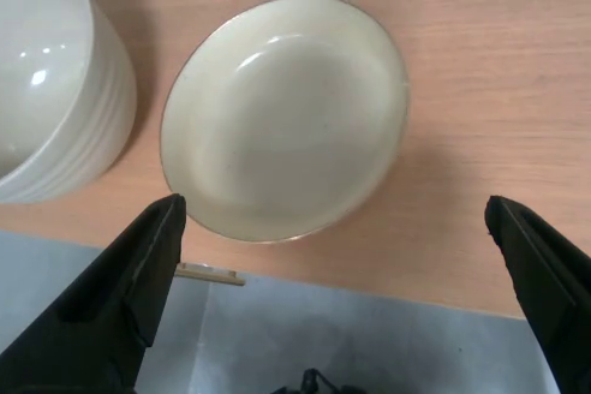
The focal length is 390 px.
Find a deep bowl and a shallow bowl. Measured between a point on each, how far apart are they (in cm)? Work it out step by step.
Deep bowl: at (23, 96), depth ≈ 31.8 cm
Shallow bowl: at (285, 114), depth ≈ 27.1 cm
Offset across the image ≈ 22.1 cm
Depth offset = 31.8 − 27.1 = 4.7 cm
Distance = √(offset across the image² + depth offset²) = √(22.1² + 4.7²) = 22.6 cm
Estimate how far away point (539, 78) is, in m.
0.223
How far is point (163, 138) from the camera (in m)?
0.256
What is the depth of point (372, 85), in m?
0.253
